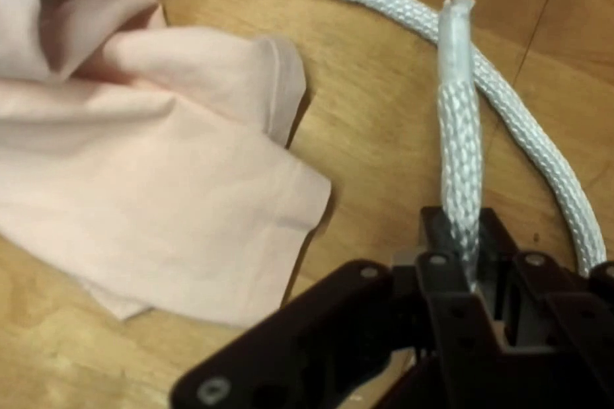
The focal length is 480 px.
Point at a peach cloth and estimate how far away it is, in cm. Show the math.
Location: (178, 164)
Edge pixels: (55, 267), (162, 7)
Size in the image = √((162 - 55)² + (267 - 7)²) = 281 px
Real size ≈ 13.2 cm
Depth = focal length × real size / size in the image = 480 × 13.2 / 281 = 22.5 cm
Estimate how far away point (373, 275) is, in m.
0.118
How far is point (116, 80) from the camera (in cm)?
20.7
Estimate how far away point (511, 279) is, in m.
0.126
